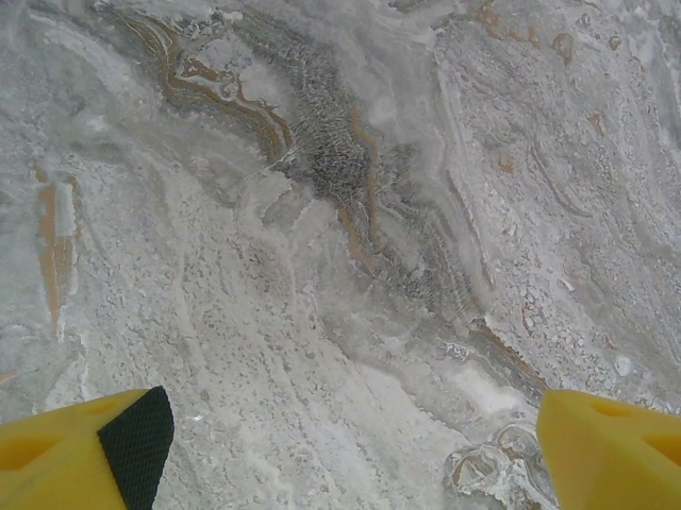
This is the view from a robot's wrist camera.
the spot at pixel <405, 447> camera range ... 181mm
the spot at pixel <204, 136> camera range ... 165mm
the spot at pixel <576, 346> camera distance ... 207mm
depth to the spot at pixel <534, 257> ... 203mm
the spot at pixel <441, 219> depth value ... 191mm
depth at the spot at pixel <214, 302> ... 163mm
